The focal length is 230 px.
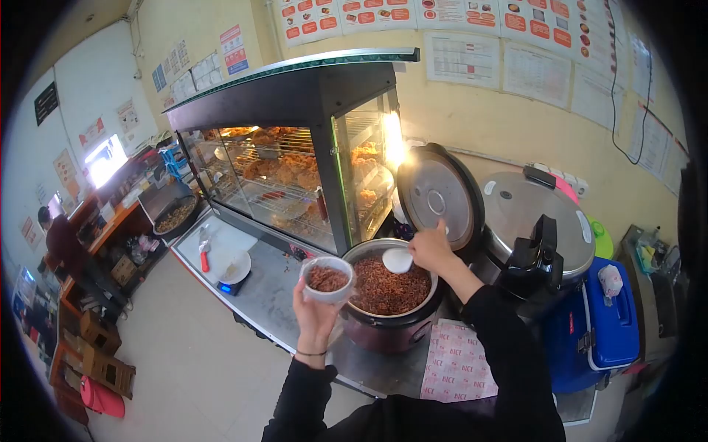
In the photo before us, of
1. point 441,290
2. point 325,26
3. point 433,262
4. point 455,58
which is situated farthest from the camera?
point 325,26

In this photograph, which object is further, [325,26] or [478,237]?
[325,26]

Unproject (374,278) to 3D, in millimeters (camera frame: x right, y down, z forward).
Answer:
(61, 143, 536)

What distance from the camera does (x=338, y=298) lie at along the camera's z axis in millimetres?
385

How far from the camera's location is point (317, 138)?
40.2 cm

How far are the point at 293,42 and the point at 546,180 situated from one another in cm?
117.2

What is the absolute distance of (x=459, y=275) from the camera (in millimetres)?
345

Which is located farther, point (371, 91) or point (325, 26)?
point (325, 26)

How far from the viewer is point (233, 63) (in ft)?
3.04

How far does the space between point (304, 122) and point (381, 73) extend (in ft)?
0.93

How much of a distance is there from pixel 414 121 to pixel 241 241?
3.009ft

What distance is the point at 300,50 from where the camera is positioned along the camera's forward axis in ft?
2.80

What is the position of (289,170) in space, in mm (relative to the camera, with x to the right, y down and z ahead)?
(-182, -150, 671)

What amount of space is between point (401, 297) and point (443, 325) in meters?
0.23

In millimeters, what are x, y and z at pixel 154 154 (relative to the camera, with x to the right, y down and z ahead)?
(-2238, -748, 1817)

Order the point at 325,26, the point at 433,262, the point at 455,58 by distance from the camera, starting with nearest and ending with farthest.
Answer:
the point at 433,262 < the point at 455,58 < the point at 325,26

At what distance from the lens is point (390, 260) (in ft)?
1.67

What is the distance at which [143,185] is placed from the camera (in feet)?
5.27

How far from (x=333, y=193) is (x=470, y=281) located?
12.72 inches

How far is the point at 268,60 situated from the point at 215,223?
88.6 centimetres

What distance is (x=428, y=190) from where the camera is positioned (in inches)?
19.68

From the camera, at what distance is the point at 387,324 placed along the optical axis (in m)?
0.42

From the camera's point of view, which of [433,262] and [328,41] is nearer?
[433,262]
